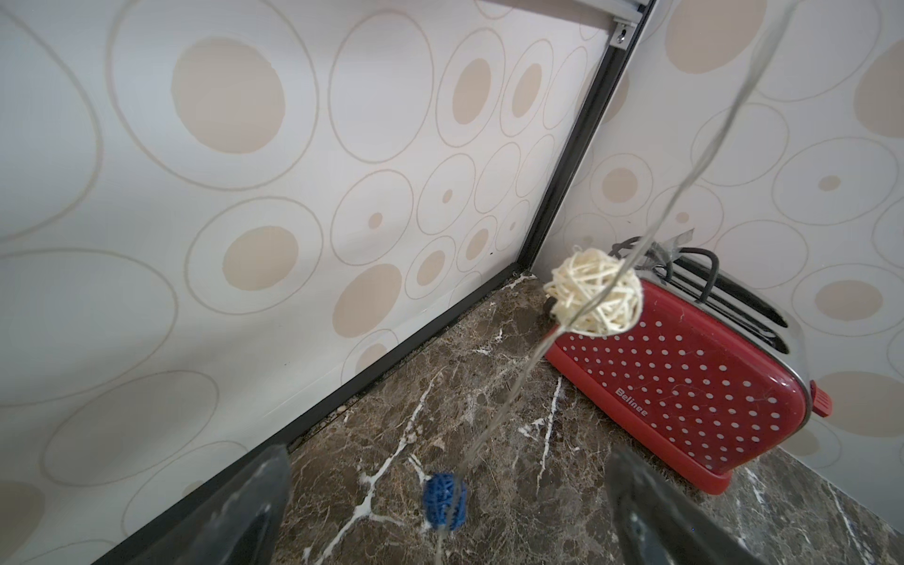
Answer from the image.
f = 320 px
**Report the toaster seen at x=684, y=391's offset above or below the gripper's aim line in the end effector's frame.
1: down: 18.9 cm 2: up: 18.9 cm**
1: down: 18.9 cm

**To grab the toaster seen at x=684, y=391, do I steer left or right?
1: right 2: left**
1: right

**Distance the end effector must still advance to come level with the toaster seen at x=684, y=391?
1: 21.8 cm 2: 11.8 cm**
1: 21.8 cm

